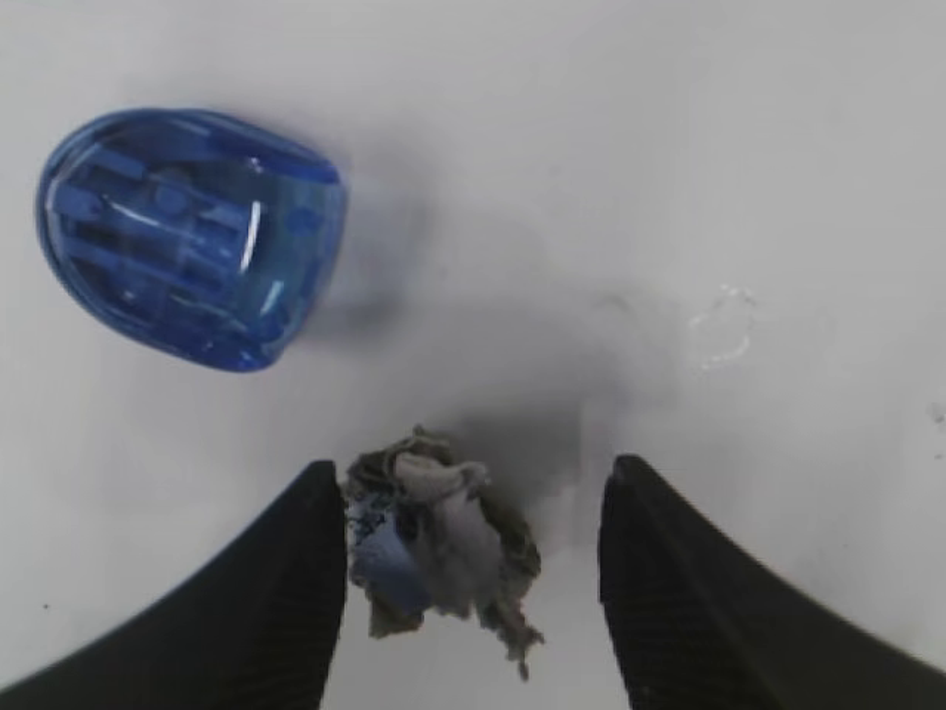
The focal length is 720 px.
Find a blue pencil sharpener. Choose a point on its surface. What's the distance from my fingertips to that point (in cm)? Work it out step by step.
Where the fingertips would meet: at (469, 478), depth ≈ 12.1 cm
Blue pencil sharpener: at (189, 237), depth ≈ 11.1 cm
Ahead = object depth - fingertip depth = 11.1 - 12.1 = -1.0 cm
Right of the fingertips ≈ -4.2 cm
Down from the fingertips ≈ -3.9 cm
Straight-line distance = √(ahead² + right² + down²) = √((-1.0)² + (-4.2)² + (-3.9)²) = 5.8 cm
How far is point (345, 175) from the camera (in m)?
0.12
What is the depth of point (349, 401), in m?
0.13
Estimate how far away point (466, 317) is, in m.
0.13
